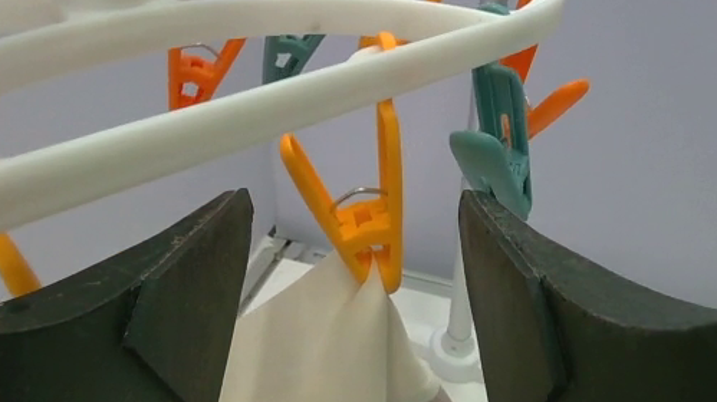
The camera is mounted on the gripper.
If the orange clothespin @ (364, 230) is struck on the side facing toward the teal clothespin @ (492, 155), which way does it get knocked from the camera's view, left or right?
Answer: left
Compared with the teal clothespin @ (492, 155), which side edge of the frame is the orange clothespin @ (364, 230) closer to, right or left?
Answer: left
